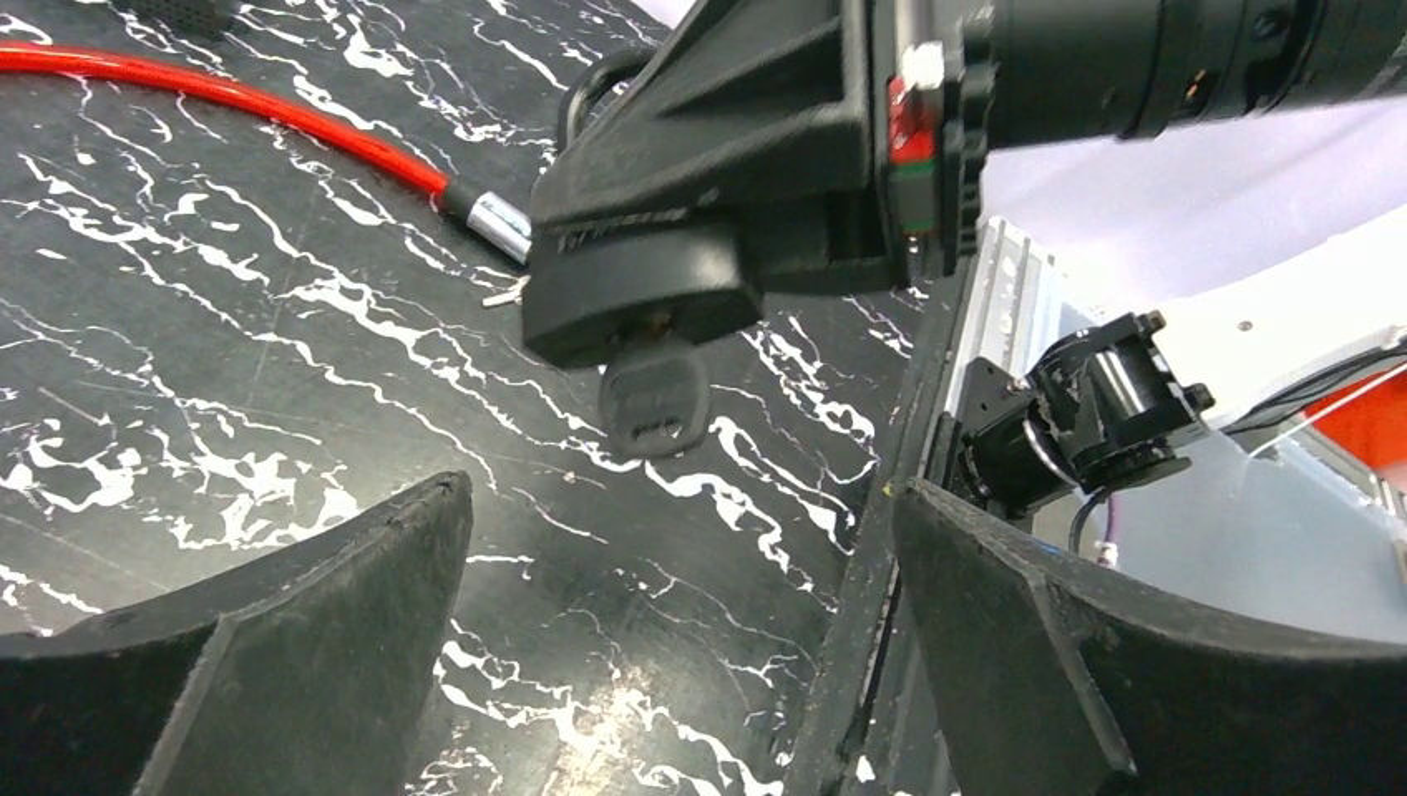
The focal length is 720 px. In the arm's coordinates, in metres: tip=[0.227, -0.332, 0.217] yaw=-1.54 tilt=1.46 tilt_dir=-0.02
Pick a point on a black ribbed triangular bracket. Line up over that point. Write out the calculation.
Black ribbed triangular bracket: pixel (735, 128)
Spot straight below the gripper: (486, 680)
Gap right in the image ≈ -0.005 m (measured parallel to the ground, though from here the point appears right of the landing spot)
Gap up in the image ≈ 0.066 m
Image right, in the arm's axes = (cos(yaw), sin(yaw)) = (cos(-1.54), sin(-1.54)) = (0.031, -1.000)
Image up, in the arm's axes = (-sin(yaw), cos(yaw)) = (1.000, 0.031)
Move = gap right · image right + gap up · image up = -0.005 · (0.031, -1.000) + 0.066 · (1.000, 0.031) = (0.066, 0.007) m
Goal = tip + move = (0.227, -0.332) + (0.066, 0.007) = (0.293, -0.325) m
Length of the move = √(0.066² + 0.007²) = 0.066 m
Lined up before the move (within 0.02 m)? 0.066 ≥ 0.02, so no
